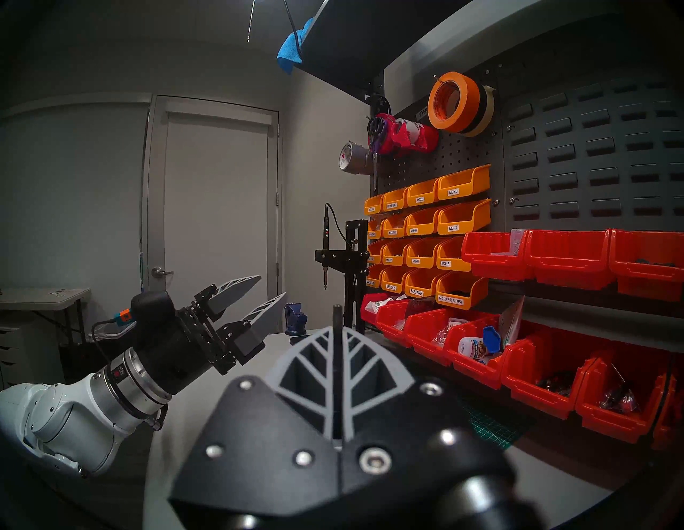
Range to pixel (243, 123)?
(a) 2.2 meters
(b) 4.5 meters
(c) 9.3 meters
=> (a)
Camera-to-pixel (555, 411) range?
(a) 0.3 meters
(b) 0.6 meters
(c) 1.3 meters
=> (a)
What distance is pixel (135, 203) from the camera at?
(a) 3.4 meters
(b) 11.0 meters
(c) 1.9 meters
(d) 6.1 meters
=> (c)
In the actual world, pixel (550, 135) is how far from pixel (135, 203)?
(a) 2.5 meters
(b) 1.2 meters
=> (a)
How big is the depth gap between pixel (128, 43) and pixel (270, 396)?
(a) 1.5 meters
(b) 3.1 meters
(c) 0.8 meters
(d) 6.3 meters
=> (a)
